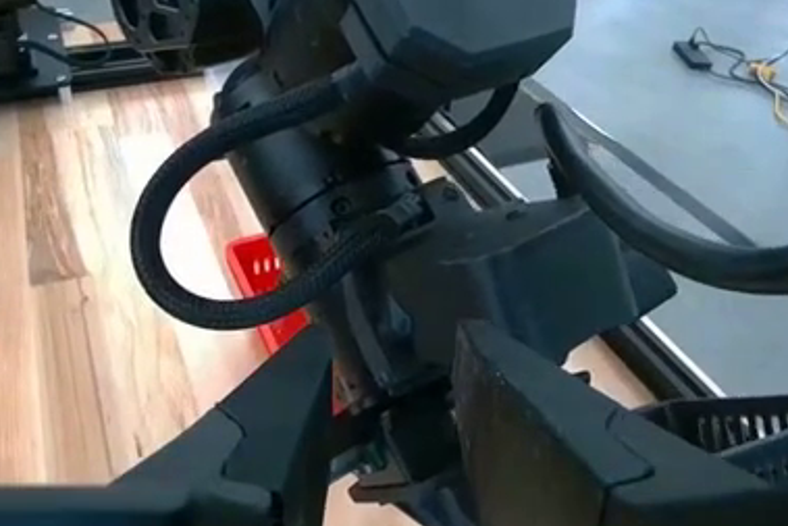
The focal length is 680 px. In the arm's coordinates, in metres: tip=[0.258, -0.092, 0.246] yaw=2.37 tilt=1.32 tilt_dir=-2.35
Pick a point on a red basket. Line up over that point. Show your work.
Red basket: pixel (254, 265)
Going straight down, the gripper lands: below the picture
Offset right in the picture: about -0.055 m
Offset up in the picture: about 0.270 m
Picture right, in the arm's axes = (cos(yaw), sin(yaw)) = (cos(2.37), sin(2.37)) = (-0.717, 0.697)
Picture up, in the arm's axes = (-sin(yaw), cos(yaw)) = (-0.697, -0.717)
Move = offset right * picture right + offset up * picture up = -0.055 * (-0.717, 0.697) + 0.270 * (-0.697, -0.717) = (-0.149, -0.232) m
New position = tip + move = (0.258, -0.092) + (-0.149, -0.232) = (0.109, -0.324) m
Length of the move = sqrt((-0.149)^2 + (-0.232)^2) = 0.276 m
Already lined up (within 0.02 m)? 0.276 >= 0.02, so no
